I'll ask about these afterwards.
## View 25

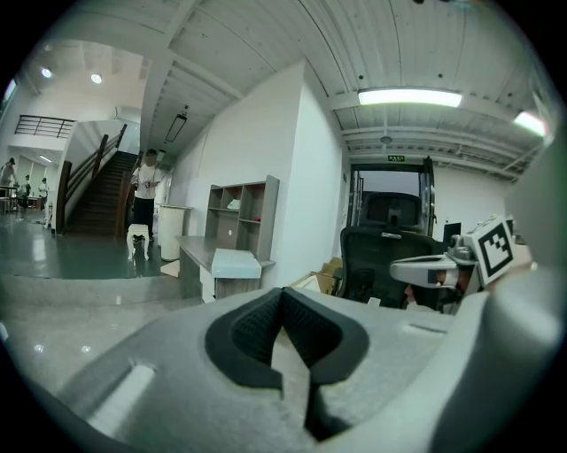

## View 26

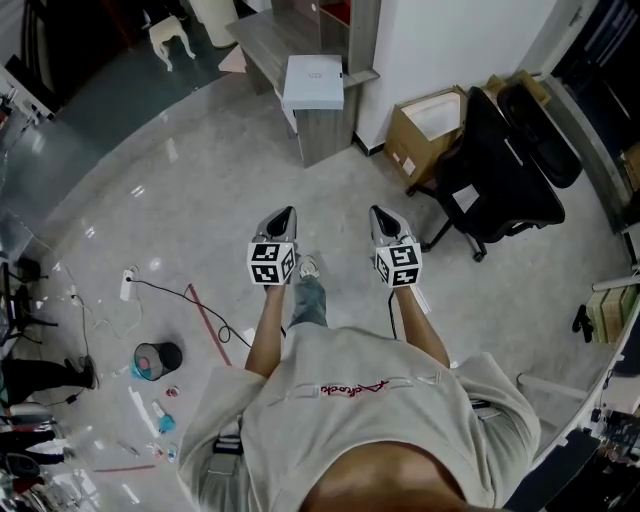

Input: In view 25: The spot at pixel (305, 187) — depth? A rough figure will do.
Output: 1.1 meters
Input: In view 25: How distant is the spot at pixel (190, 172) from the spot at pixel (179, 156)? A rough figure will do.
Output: 2.0 meters
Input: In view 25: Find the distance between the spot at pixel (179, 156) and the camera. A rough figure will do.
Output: 3.3 meters
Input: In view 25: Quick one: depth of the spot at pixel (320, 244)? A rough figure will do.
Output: 1.6 meters
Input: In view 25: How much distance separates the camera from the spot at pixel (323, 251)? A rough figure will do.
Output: 1.7 meters
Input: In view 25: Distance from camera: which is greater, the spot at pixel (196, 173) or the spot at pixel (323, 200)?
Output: the spot at pixel (196, 173)
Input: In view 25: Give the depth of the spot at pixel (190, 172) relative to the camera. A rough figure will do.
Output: 2.3 meters
